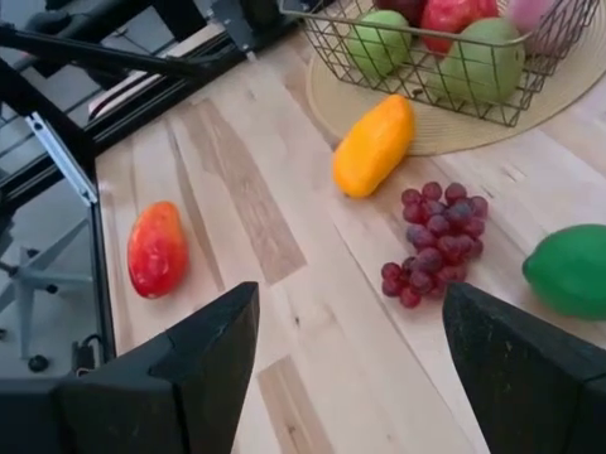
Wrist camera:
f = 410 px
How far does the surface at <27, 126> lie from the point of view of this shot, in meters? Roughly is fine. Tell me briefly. In this image, the depth of the surface at <27, 126> is roughly 0.64m.
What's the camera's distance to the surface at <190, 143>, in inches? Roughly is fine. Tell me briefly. The depth of the surface at <190, 143> is 25in.
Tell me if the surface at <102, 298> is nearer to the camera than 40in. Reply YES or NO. YES
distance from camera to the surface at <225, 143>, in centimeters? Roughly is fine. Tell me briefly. Relative to the camera, the surface at <225, 143> sits at a depth of 59cm.
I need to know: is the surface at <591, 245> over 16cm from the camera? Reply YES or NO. YES
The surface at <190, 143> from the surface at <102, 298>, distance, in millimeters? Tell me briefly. Straight-line distance, the surface at <190, 143> to the surface at <102, 298>: 255mm.
